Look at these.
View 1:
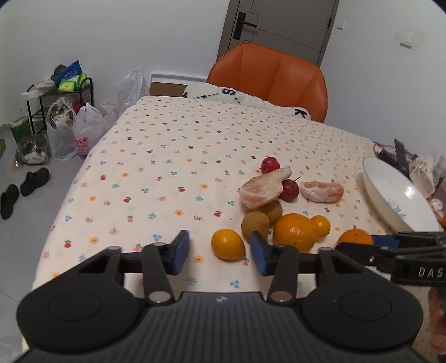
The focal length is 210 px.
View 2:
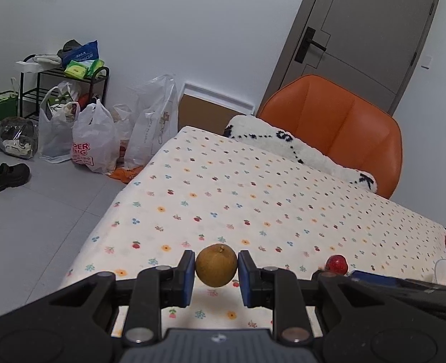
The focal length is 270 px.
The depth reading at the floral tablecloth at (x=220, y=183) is 33 cm.
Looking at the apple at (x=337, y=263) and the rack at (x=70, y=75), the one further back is the rack.
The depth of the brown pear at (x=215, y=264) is 14 cm.
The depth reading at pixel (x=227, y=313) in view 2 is 18 cm.
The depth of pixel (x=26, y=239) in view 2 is 90 cm.
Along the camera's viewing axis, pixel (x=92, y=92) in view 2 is 140 cm out.
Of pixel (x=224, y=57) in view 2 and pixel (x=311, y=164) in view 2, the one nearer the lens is pixel (x=311, y=164) in view 2.
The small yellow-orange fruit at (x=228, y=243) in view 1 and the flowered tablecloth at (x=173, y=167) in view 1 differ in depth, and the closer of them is the small yellow-orange fruit.
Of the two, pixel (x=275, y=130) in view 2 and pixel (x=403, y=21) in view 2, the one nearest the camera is pixel (x=275, y=130) in view 2.
